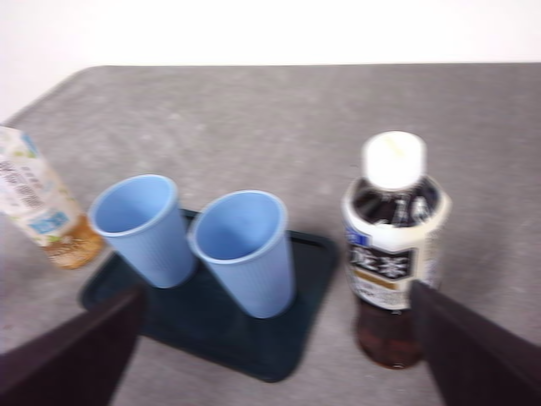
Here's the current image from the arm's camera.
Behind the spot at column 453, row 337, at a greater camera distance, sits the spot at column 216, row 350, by 10.2 inches.
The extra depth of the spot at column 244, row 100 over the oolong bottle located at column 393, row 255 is 18.2 inches.
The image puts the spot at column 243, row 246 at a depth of 14.8 inches.
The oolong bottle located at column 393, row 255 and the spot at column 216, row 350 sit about 8.3 inches from each other.
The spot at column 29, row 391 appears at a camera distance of 2.8 inches.
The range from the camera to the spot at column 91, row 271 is 18.1 inches.
